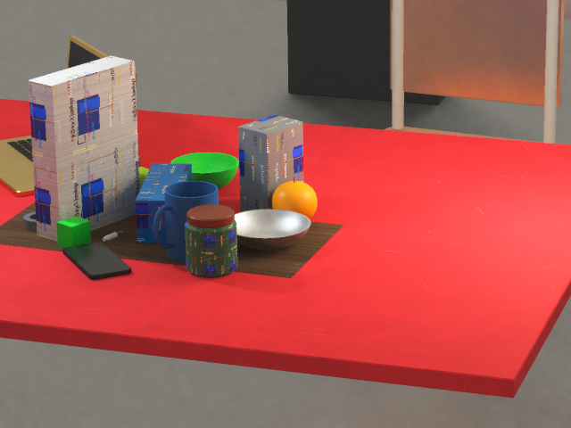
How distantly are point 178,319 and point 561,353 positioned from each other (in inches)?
75.70

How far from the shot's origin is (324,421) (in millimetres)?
4697

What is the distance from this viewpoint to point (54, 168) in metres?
3.585

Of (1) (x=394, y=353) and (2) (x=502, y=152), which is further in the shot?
(2) (x=502, y=152)

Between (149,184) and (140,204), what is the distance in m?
0.086

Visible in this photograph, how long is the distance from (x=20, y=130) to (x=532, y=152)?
100.6 centimetres

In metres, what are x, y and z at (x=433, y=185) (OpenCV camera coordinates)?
(0.266, -0.052, 3.887)

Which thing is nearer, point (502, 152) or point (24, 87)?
point (502, 152)

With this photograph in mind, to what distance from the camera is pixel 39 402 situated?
481.4 centimetres

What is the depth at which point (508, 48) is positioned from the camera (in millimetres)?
5000

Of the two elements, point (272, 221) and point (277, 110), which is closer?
point (272, 221)

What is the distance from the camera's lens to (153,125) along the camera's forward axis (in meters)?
4.265

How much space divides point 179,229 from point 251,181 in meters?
0.247

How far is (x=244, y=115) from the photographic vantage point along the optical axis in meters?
6.906

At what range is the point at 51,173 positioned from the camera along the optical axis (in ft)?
11.792

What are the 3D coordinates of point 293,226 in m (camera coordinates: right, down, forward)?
(0.014, 0.020, 3.638)

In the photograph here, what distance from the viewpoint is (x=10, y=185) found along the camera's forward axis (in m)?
3.887
